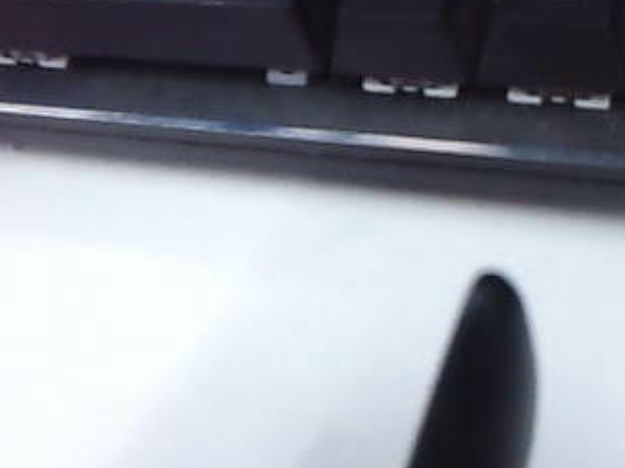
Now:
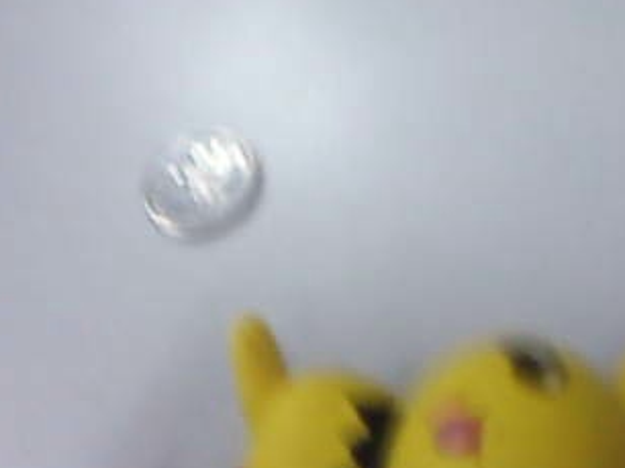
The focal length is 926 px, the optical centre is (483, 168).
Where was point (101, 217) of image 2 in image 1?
out of view
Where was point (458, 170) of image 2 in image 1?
out of view
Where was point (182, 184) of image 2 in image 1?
out of view
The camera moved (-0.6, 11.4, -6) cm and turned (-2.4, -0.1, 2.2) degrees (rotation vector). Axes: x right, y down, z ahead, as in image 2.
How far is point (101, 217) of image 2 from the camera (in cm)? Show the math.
In image 1: out of view, so can't triangulate
Depth: about 14.6 cm
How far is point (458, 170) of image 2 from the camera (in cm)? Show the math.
In image 1: out of view, so can't triangulate
Depth: about 13.9 cm
